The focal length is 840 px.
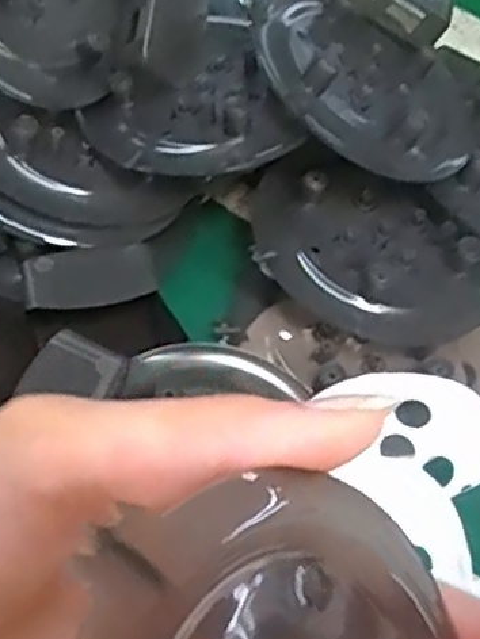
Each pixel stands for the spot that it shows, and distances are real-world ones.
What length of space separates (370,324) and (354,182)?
0.178ft

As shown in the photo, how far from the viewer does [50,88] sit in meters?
0.279

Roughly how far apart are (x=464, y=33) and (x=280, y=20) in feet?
0.450

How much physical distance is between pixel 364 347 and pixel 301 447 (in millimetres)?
152

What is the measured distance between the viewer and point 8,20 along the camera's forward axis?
0.861 ft

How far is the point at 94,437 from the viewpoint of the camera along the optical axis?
0.429 feet

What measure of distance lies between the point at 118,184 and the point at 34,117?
0.036 m

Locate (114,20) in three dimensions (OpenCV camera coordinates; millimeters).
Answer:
(-44, -104, 289)

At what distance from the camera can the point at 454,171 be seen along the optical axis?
29.9 cm

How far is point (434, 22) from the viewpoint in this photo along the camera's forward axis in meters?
0.322

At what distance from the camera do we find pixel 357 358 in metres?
0.281

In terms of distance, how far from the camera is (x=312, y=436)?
0.134 m

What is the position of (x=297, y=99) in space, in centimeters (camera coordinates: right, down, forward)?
(1.9, -7.5, 28.7)

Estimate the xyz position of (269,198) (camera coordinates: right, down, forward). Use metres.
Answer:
(0.010, -0.043, 0.302)

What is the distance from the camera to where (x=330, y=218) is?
0.298m

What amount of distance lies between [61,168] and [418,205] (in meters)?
0.125

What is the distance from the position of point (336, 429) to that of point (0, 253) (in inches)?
7.07

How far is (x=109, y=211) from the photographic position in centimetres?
27.7
